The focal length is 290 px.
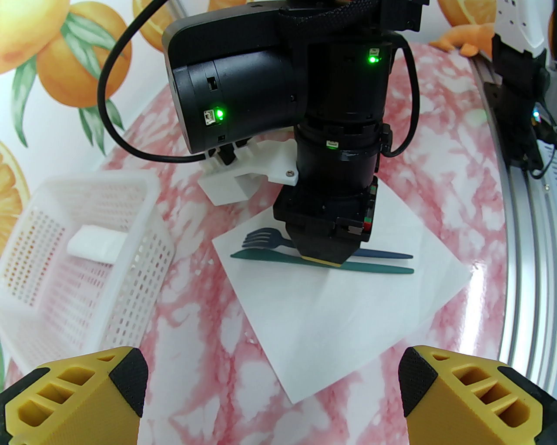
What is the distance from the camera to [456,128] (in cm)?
32.5

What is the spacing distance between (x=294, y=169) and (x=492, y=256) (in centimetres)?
22.0

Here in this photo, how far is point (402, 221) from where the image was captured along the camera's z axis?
282mm

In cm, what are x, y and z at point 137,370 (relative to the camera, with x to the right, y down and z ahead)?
(-4.7, 5.2, 8.5)

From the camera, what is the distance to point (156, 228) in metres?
0.29

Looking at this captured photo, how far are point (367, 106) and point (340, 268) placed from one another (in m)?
0.17

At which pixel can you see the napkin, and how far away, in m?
[348,313], 0.250 m

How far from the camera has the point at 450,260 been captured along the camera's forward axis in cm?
24.4

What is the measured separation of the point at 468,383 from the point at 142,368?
0.11m

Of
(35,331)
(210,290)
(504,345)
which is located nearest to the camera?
(504,345)

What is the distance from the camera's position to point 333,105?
0.481 ft

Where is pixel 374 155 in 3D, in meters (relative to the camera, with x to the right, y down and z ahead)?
(0.065, -0.043, 0.175)

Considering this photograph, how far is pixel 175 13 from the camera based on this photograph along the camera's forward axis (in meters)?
0.62

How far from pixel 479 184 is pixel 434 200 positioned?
0.229 feet

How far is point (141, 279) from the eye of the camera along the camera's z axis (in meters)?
0.27

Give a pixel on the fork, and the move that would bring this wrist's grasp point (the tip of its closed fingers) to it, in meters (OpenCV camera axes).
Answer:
(261, 238), offset (-0.005, -0.030, 0.215)

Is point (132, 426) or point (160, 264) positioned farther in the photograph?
point (160, 264)

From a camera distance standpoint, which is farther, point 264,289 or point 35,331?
point 35,331

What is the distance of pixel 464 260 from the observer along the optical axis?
239 millimetres
